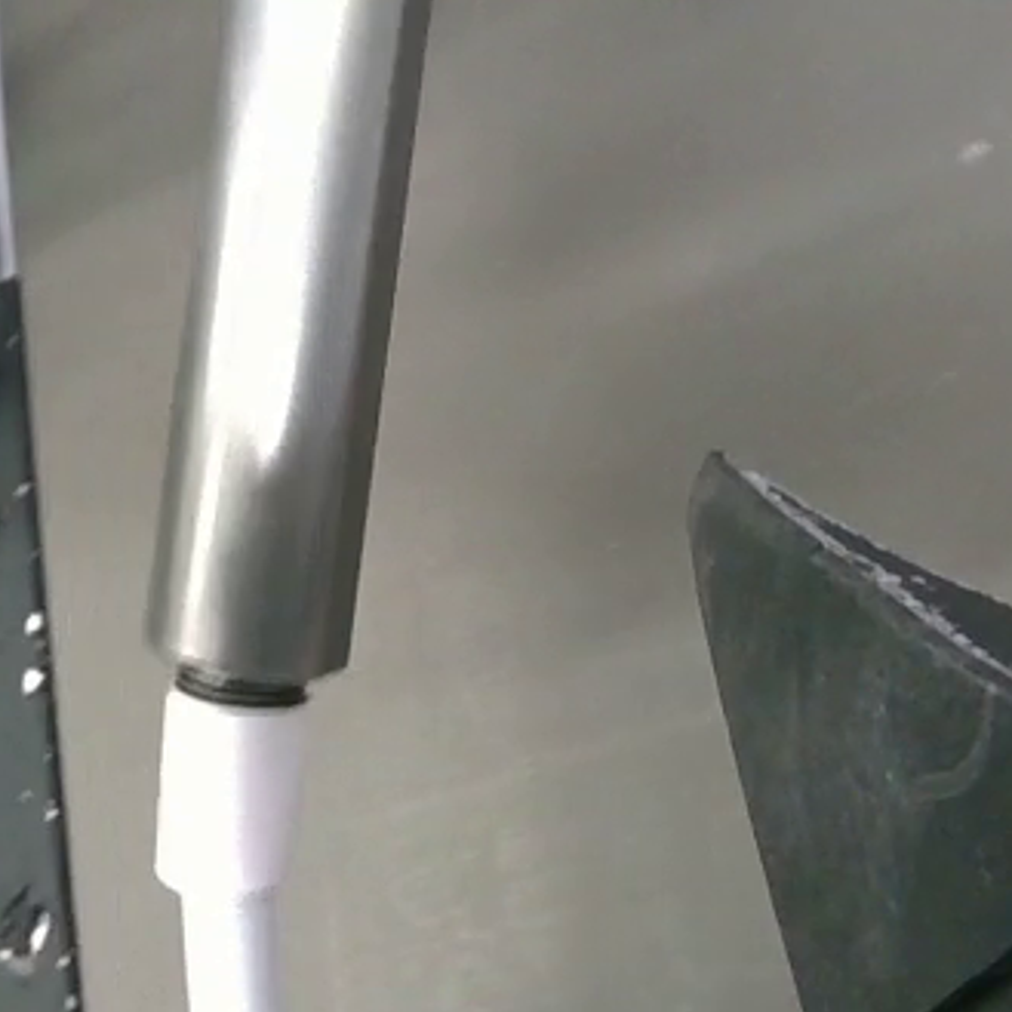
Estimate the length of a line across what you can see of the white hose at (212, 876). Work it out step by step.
Physical span ≈ 1.8 cm
Opposite edges: (158, 873), (281, 880)
Span in pixels = √((281 - 158)² + (880 - 873)²) = 123 px
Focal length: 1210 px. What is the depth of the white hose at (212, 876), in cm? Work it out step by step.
Distance = focal length · physical span / span in pixels = 1210 · 1.8 / 123 = 17.7 cm
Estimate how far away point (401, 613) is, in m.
0.312
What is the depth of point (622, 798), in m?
0.271
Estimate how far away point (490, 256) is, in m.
0.345
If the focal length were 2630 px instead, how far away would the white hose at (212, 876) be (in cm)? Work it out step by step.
Distance = focal length · physical span / span in pixels = 2630 · 1.8 / 123 = 38.5 cm
